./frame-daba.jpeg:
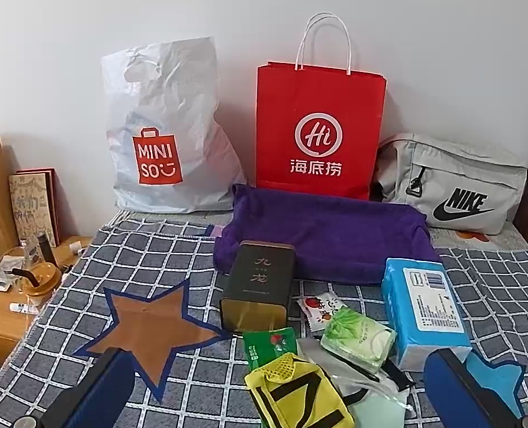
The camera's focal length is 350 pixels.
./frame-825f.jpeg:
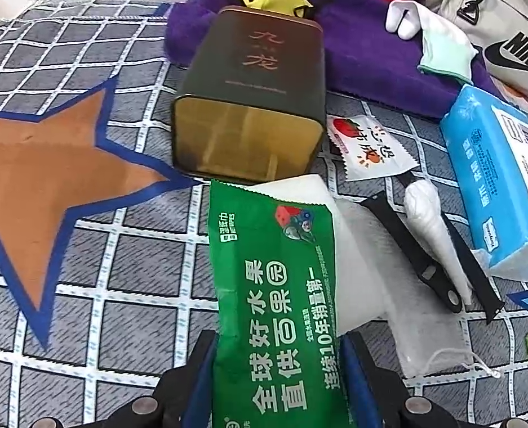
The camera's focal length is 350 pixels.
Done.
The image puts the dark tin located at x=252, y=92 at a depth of 17 centimetres.
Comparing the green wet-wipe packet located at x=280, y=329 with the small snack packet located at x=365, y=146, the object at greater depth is the small snack packet.
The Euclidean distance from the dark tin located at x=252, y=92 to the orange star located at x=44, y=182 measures 14 centimetres.
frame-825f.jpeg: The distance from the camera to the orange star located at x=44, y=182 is 18 centimetres.
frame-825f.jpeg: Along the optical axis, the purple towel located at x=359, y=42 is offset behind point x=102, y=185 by 15 centimetres.
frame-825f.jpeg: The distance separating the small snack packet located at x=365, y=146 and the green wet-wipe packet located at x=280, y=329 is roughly 17 centimetres.
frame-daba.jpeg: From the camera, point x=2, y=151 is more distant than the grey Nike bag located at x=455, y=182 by 17 centimetres.
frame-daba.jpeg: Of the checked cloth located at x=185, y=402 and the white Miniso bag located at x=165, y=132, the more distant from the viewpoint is the white Miniso bag.
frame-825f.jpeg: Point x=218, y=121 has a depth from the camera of 17 centimetres.
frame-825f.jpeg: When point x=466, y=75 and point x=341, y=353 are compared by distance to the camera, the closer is point x=341, y=353.
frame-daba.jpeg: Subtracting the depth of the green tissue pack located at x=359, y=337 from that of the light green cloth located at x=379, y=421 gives -7 centimetres.
